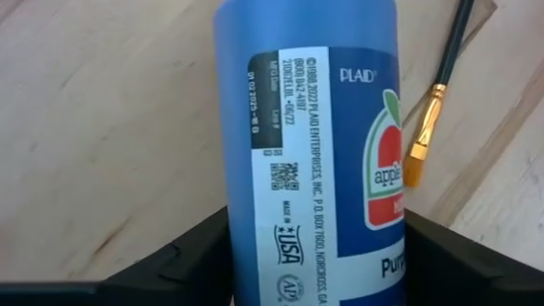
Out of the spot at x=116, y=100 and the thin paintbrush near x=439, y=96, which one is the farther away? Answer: the thin paintbrush near x=439, y=96
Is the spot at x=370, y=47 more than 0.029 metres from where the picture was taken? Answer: yes
